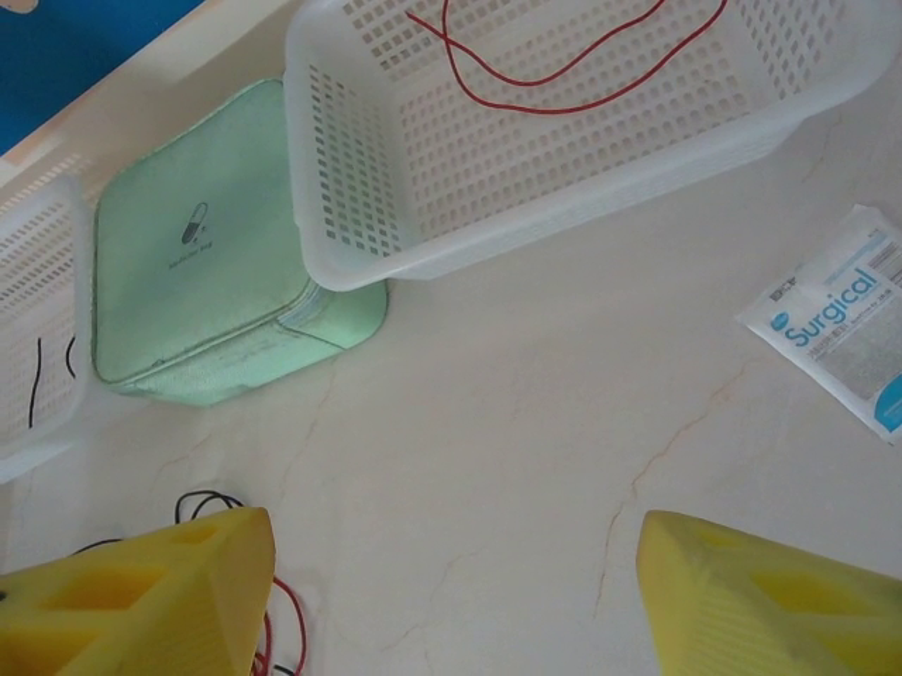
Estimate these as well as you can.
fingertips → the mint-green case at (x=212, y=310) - 38 centimeters
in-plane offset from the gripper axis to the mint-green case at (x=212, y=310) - left: 19 centimeters / down: 10 centimeters
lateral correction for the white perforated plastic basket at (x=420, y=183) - left
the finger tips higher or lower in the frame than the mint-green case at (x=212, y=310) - lower
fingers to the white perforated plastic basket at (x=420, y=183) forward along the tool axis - 41 centimeters
